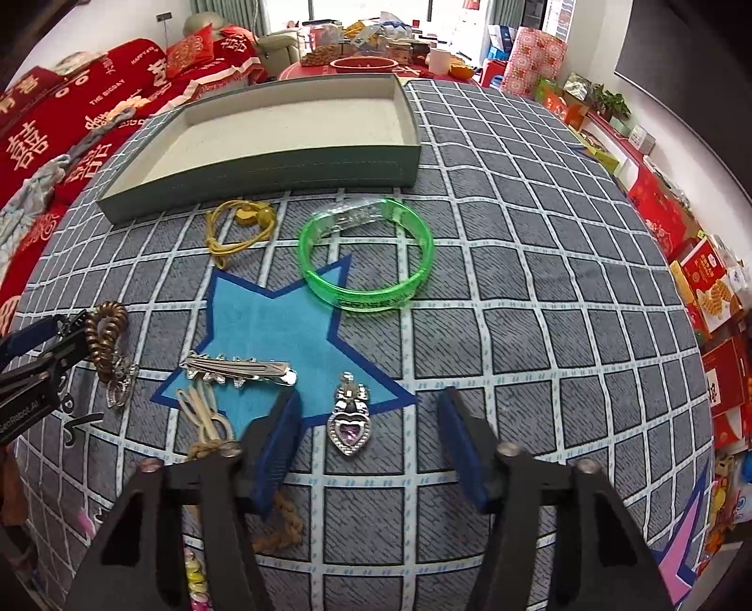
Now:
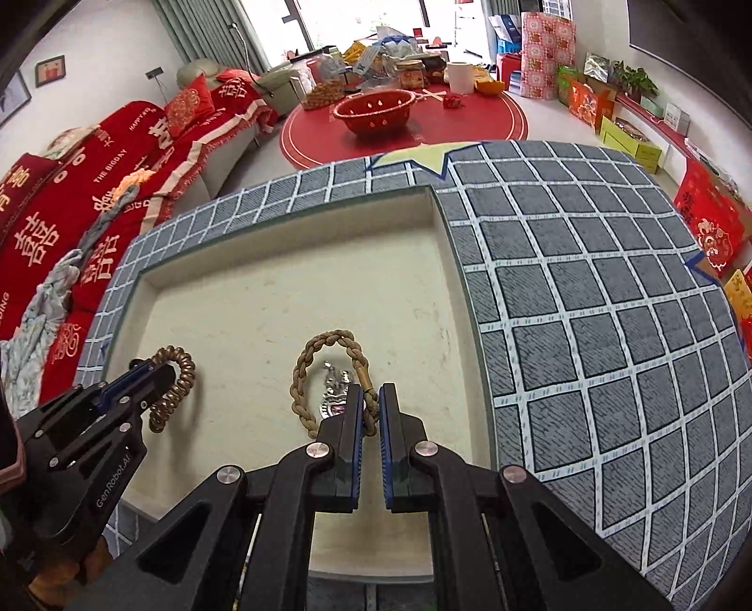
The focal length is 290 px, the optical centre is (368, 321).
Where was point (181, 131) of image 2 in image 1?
[178, 73]
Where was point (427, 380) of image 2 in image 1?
[380, 132]
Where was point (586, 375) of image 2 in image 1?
[475, 146]
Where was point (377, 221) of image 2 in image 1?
[361, 88]
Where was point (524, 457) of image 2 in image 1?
[436, 159]
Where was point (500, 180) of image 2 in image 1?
[438, 92]
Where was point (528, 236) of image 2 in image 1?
[447, 108]
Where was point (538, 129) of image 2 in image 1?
hidden
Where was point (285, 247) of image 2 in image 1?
[302, 96]
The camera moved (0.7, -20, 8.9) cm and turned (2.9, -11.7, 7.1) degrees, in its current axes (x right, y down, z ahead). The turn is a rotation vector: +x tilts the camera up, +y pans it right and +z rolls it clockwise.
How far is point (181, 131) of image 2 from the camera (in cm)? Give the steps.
In image 1: (178, 73)
Lens distortion: too large to triangulate
Estimated depth: about 131.1 cm
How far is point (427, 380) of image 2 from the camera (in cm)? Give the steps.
In image 1: (380, 132)
Lens distortion: too large to triangulate
Estimated depth: about 14.5 cm
